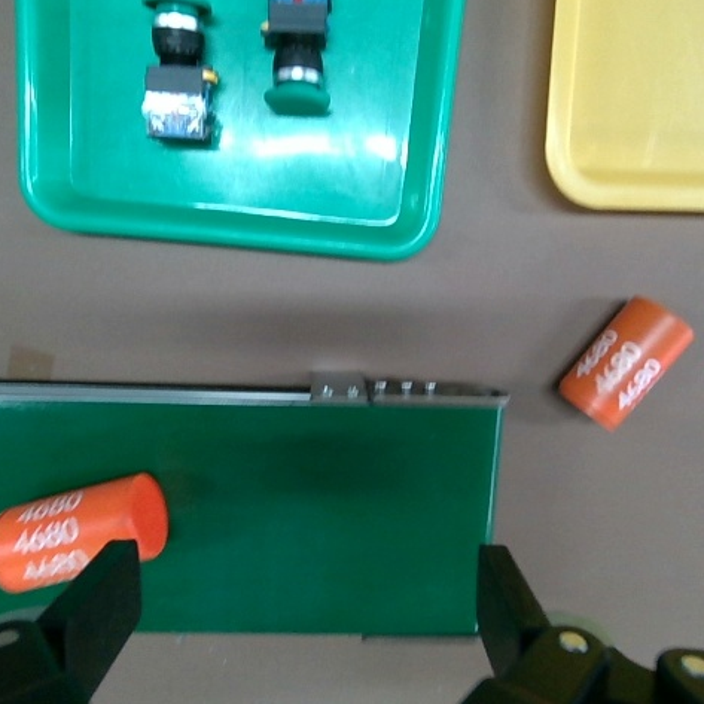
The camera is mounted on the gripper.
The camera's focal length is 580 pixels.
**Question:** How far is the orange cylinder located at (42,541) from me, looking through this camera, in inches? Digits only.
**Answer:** 11.8

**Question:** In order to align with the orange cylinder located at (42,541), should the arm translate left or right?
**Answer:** left

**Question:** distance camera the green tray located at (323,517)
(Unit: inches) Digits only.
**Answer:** 13.4

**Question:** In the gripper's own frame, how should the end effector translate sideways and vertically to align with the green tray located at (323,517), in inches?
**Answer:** left: 0.2, down: 2.3

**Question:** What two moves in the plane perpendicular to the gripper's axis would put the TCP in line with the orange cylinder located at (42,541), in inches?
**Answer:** left: 5.9, down: 2.2

